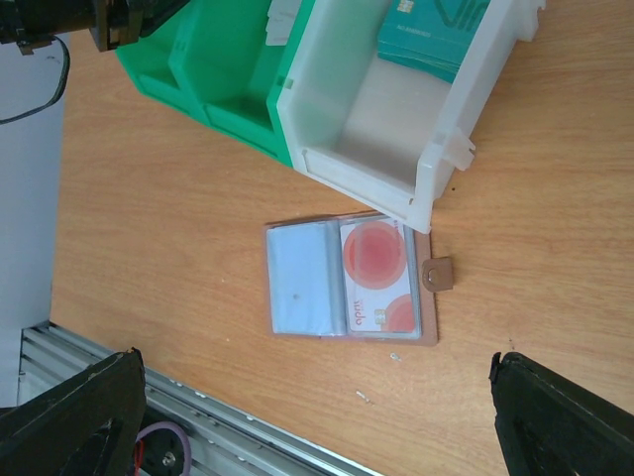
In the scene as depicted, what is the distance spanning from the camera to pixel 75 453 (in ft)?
0.228

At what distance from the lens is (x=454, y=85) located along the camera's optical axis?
0.206 meters

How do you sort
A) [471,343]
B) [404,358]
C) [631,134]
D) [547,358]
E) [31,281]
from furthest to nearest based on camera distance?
[31,281] → [404,358] → [471,343] → [547,358] → [631,134]

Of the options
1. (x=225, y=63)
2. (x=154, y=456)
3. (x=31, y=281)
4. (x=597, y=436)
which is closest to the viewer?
(x=597, y=436)

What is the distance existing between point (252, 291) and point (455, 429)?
8.28 inches

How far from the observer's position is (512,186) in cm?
26.0

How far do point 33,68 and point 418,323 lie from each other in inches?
27.32

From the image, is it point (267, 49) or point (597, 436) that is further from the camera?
point (267, 49)

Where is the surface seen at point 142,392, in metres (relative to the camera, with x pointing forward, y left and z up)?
(0.094, 0.042, -0.038)

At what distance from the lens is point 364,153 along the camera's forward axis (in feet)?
1.034

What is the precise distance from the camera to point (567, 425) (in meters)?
0.066

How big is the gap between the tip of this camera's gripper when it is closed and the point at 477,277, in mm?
210

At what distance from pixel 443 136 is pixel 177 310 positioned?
350 millimetres

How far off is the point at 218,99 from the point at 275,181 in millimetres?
93

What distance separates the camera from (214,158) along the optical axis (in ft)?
1.350

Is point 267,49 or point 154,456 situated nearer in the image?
point 267,49

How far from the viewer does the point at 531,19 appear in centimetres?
23.4

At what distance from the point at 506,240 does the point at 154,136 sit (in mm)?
402

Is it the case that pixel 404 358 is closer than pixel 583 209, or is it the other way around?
pixel 583 209

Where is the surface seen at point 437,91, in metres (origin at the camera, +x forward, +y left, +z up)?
(0.286, -0.091, 0.106)

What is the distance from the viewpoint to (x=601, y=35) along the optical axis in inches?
9.27

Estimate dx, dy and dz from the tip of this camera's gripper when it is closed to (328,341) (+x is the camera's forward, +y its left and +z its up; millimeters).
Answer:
(240, -12, -57)

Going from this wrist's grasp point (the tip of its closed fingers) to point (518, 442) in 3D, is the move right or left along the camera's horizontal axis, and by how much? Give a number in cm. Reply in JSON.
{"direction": "right", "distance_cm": 4.3}

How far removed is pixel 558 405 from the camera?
0.068 m

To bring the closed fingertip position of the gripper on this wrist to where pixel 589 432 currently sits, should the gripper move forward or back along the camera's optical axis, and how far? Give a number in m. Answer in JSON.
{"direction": "back", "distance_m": 0.035}

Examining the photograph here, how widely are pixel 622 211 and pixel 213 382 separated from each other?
380mm

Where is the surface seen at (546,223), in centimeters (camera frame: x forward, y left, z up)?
(25.0, -15.0, 0.8)
